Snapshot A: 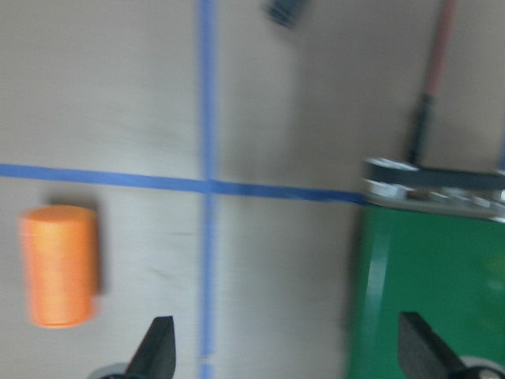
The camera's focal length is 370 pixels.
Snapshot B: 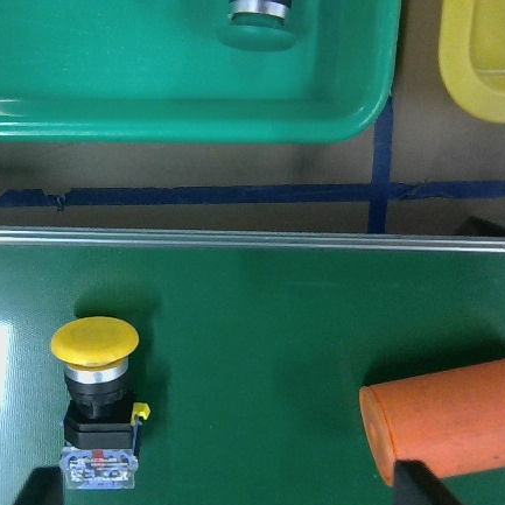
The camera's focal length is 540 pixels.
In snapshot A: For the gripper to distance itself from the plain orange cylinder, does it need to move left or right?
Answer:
right
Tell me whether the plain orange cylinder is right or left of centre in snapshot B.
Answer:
right
